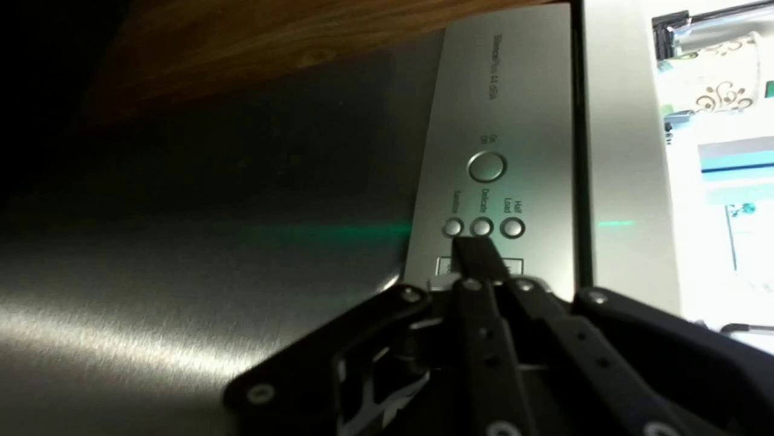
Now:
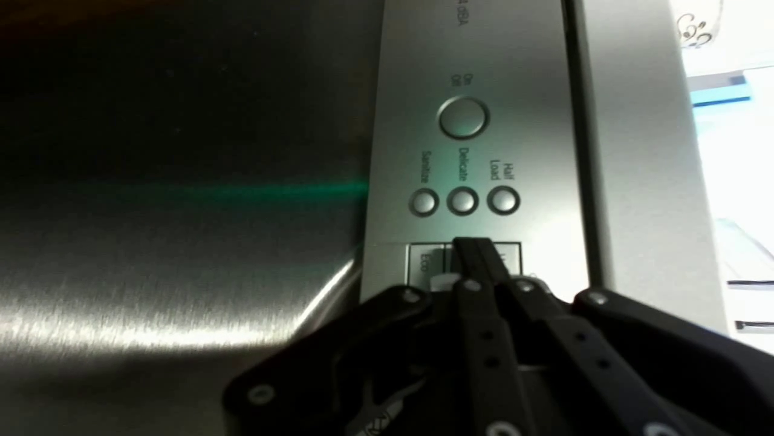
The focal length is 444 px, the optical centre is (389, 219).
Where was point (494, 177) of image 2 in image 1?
[507, 210]
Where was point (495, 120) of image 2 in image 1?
[511, 169]
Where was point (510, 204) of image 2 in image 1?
[517, 231]
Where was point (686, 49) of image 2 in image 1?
[729, 112]
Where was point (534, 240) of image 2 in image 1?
[534, 257]
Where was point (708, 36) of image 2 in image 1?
[749, 101]
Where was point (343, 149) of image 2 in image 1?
[398, 189]
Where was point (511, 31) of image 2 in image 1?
[528, 103]
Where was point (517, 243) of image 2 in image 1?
[521, 259]
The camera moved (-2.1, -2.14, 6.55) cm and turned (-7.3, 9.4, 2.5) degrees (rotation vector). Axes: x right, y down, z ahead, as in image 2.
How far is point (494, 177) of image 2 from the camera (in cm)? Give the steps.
Match in image 1: (507, 210)
Lens distortion: small
With the camera's turn undone = (507, 210) rotated by (7.3, -9.4, -2.5) degrees = (431, 150)
Parallax in x = 431 - 494 = -63 px
Pixels from centre = 431 - 389 = 42 px
Depth = (focal length * move right - pixels from centre * move ahead) / parallax = (444 * (-2.1) - 42 * 6.55) / (-63) = (-932.4 - 275.1) / (-63) = -1207.5 / (-63) = 19.2 cm
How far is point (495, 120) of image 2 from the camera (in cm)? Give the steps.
Match in image 1: (511, 169)
Lens distortion: small
With the camera's turn undone = (511, 169) rotated by (7.3, -9.4, -2.5) degrees = (434, 109)
Parallax in x = 434 - 495 = -61 px
Pixels from centre = 434 - 389 = 45 px
Depth = (focal length * move right - pixels from centre * move ahead) / parallax = (444 * (-2.1) - 45 * 6.55) / (-61) = (-932.4 - 294.75) / (-61) = -1227.15 / (-61) = 20.1 cm
